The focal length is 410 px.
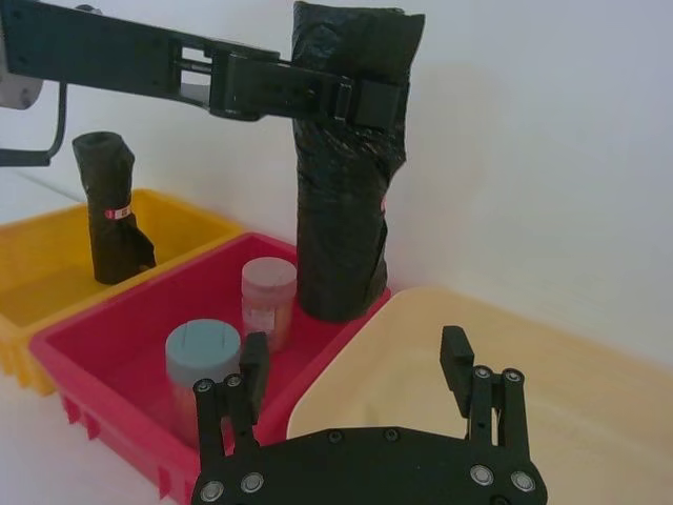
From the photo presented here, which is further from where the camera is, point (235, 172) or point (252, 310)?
point (235, 172)

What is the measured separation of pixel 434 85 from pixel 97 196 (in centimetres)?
33.2

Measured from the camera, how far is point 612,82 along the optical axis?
285 mm

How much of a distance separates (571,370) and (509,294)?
84 millimetres

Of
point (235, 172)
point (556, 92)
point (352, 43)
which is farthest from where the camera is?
point (235, 172)

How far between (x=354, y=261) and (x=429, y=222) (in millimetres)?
200

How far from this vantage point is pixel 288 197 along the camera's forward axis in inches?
18.02

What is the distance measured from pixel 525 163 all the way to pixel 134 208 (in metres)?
0.45

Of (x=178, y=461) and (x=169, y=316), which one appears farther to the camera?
(x=169, y=316)

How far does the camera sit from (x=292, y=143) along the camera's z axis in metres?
0.43

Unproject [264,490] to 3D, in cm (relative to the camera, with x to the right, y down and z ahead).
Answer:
(-1.8, 5.8, 10.0)

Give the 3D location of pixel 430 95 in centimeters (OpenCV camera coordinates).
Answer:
(7.8, -13.3, 34.8)

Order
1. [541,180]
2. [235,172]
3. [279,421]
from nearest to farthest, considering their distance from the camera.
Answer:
[279,421] → [541,180] → [235,172]

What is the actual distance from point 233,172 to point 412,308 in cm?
25.7

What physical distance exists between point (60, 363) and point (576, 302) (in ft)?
1.31

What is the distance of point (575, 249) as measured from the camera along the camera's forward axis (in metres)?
0.34

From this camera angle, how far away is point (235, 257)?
441mm

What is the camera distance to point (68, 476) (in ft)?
0.90

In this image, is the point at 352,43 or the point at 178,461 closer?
the point at 352,43

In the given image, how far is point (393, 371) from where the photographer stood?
1.282 ft

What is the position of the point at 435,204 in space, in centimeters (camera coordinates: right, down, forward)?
(9.0, -4.4, 38.3)

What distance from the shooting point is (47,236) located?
437 millimetres

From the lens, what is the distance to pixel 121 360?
1.143ft
